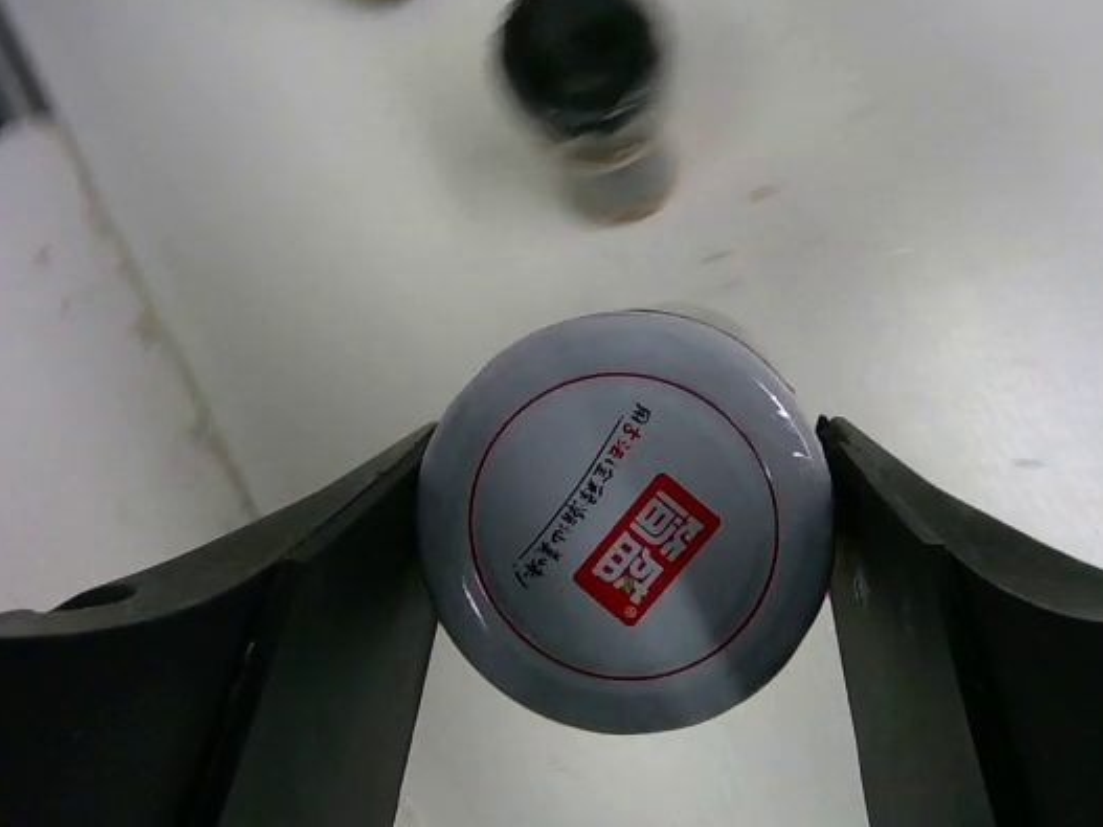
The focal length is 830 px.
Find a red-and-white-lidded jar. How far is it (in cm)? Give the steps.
Pixel: (622, 524)
Endpoints: (625, 315), (625, 731)
Size in pixels = 731 - 315 = 416 px
Real size ≈ 5.6 cm
Distance from the camera = focal length · real size / size in pixels = 830 · 5.6 / 416 = 11.2 cm
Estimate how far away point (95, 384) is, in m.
0.291
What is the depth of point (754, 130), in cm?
30.0
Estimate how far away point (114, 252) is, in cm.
29.7
